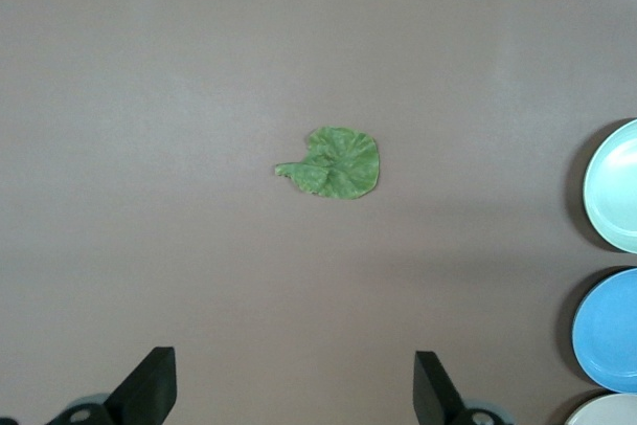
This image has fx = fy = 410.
Say whether the lettuce at [337, 163] is less than 30 centimeters from the pincer tips.
A. Yes
B. No
Answer: B
